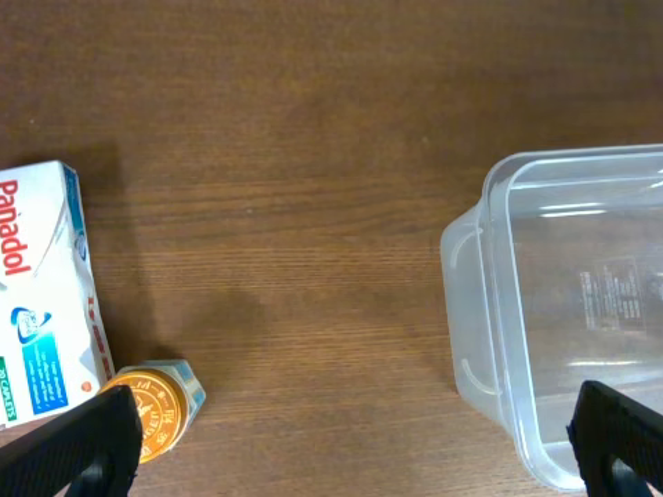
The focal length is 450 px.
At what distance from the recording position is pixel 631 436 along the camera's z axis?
0.072 meters

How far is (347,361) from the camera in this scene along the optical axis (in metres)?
0.258

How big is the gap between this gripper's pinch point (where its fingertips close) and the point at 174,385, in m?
0.127

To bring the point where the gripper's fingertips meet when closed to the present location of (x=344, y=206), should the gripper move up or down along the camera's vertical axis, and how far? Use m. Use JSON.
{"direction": "up", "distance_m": 0.059}

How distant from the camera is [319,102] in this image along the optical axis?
0.279 m

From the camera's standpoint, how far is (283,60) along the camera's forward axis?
28.1cm

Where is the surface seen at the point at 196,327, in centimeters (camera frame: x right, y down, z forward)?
(-7.4, 4.4, 25.4)

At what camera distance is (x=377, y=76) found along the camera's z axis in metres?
0.285

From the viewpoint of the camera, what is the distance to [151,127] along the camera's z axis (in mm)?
268

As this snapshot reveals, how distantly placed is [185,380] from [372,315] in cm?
10.6

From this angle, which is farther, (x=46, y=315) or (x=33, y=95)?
(x=33, y=95)

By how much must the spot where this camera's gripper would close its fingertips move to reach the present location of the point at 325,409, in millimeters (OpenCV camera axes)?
(-9, 57, 158)

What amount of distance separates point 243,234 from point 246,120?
0.227ft

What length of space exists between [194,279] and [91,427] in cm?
17.9

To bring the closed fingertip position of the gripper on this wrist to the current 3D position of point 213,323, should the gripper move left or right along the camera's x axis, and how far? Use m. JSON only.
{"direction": "left", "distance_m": 0.071}

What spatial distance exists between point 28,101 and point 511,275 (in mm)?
275

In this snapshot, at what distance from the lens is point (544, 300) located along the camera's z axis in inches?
10.74

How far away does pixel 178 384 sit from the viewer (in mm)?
201

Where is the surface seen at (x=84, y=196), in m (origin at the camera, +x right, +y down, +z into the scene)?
(-0.137, -0.029, 0.259)

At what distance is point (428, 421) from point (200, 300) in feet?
0.485

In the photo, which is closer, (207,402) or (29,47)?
(207,402)

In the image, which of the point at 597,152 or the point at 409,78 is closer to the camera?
the point at 597,152

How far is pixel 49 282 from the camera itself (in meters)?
0.222

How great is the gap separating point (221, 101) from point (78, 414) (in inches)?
8.94

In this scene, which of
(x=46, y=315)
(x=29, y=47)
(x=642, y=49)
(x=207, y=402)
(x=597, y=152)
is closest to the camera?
(x=597, y=152)

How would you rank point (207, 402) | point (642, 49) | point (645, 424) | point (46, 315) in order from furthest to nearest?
point (642, 49), point (207, 402), point (46, 315), point (645, 424)

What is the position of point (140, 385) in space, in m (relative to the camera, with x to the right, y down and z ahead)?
(-0.080, 0.058, 0.192)
